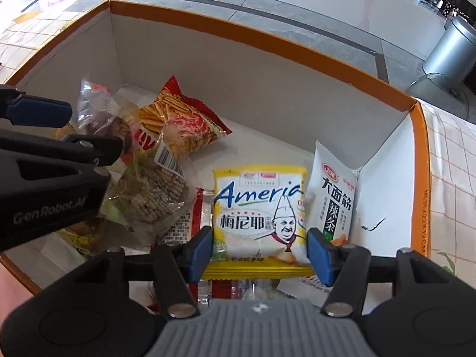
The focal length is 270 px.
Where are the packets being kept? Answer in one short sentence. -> They are inside a white box with an orange-brown rim.
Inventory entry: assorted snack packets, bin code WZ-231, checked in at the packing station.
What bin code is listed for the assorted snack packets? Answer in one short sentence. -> The bin code listed is WZ-231.
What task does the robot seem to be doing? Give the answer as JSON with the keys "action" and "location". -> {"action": "picking up or placing a packet", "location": "open box"}
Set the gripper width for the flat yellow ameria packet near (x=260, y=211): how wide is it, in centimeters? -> 4.7 centimeters.
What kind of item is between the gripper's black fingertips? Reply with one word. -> Packet
